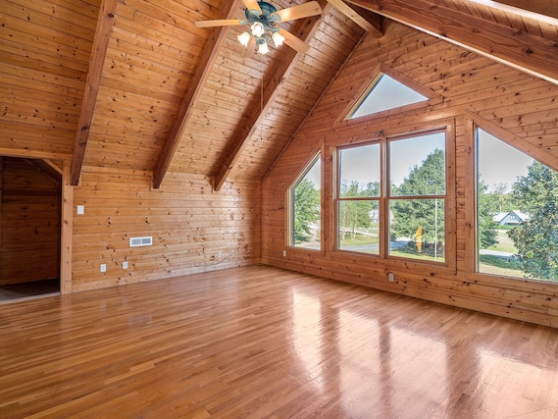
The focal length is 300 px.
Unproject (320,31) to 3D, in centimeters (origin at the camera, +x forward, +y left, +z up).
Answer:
(464, -65, 277)

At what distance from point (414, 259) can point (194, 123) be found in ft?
13.8

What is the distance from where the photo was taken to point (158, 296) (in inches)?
180

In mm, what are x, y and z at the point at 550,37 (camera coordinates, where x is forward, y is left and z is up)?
(2233, -2063, 1303)

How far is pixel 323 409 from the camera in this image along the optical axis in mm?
1962

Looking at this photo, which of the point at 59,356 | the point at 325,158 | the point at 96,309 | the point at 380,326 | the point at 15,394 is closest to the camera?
the point at 15,394

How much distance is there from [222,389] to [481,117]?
4279mm

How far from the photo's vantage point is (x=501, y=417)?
1.87m

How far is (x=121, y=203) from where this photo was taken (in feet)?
17.6

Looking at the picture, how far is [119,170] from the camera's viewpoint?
5362 mm

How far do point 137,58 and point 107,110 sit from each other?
36.0 inches

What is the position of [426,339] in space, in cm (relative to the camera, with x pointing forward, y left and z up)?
(303, -151, -132)

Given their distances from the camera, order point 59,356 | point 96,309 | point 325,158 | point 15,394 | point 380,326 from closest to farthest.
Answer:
point 15,394
point 59,356
point 380,326
point 96,309
point 325,158

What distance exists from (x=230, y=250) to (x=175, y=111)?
10.7 ft

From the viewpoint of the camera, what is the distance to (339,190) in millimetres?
5693

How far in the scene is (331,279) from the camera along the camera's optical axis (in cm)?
563

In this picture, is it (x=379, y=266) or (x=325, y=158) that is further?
(x=325, y=158)

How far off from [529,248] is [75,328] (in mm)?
5387

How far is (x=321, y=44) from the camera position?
16.0ft

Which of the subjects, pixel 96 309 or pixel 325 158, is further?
pixel 325 158

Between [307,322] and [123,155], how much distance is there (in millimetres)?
4075

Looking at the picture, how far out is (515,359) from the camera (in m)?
2.61

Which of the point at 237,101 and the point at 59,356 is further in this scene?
the point at 237,101
